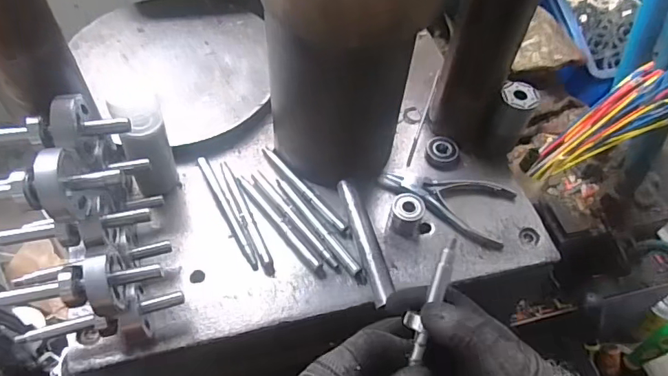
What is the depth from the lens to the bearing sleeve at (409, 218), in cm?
48.5
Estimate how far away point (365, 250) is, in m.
0.462
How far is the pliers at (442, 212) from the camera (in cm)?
50.4
